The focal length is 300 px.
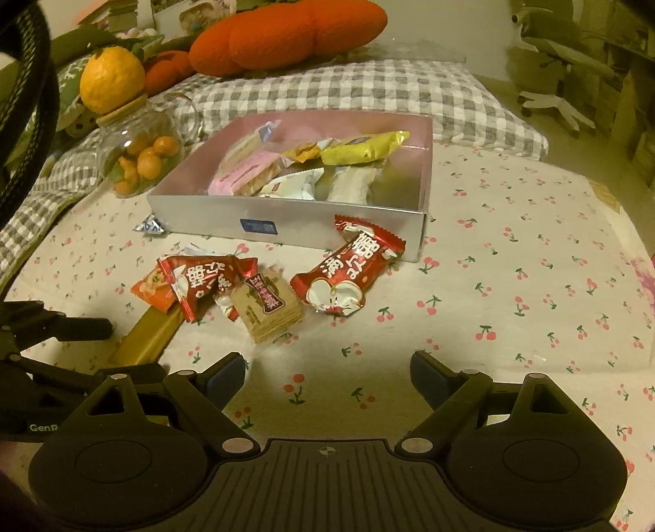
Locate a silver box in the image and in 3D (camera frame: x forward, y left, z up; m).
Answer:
(286, 218), at (0.219, 0.031, 0.047)

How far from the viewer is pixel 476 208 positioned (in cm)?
25.3

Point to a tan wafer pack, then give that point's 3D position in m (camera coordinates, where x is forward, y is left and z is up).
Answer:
(266, 307), at (0.177, 0.036, -0.015)

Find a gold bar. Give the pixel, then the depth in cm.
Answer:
(145, 337), 18.7 cm

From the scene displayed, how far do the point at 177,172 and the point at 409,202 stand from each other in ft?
0.772

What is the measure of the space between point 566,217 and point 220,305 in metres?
0.334

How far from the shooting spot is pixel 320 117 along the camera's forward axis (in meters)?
0.337

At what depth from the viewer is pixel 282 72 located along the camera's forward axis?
1.320 feet

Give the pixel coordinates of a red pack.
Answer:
(204, 282)

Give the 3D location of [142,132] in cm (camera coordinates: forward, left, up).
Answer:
(32.6, 25.6, 20.7)

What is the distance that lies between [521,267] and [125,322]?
32.3 cm

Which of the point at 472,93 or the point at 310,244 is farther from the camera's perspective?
the point at 472,93

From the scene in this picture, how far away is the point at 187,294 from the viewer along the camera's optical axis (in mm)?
188

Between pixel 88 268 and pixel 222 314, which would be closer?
pixel 222 314

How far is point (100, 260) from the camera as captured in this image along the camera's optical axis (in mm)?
270

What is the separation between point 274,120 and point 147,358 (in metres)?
0.320

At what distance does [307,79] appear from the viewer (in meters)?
0.372

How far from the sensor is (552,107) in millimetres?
1199

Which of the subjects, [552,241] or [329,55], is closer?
[552,241]

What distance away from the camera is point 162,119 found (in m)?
0.343

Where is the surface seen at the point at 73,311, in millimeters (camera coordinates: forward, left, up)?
(226, 254, -29)
